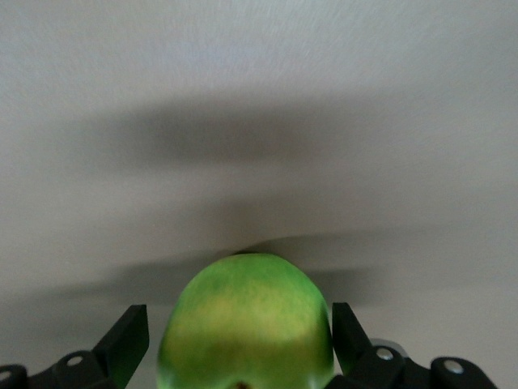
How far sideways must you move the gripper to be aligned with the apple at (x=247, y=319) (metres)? right 0.005
